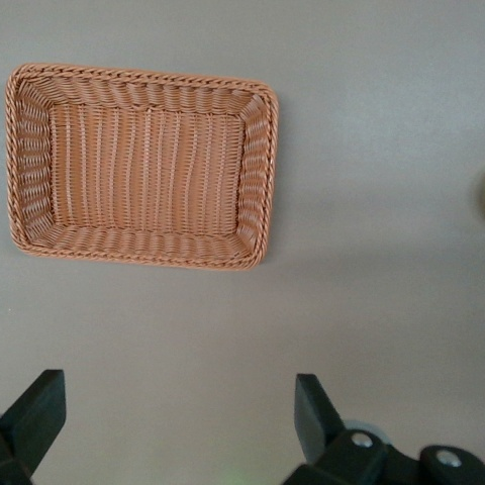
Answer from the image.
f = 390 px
The length of the brown basket is what in centimeters? Just the number.
Answer: 34.4
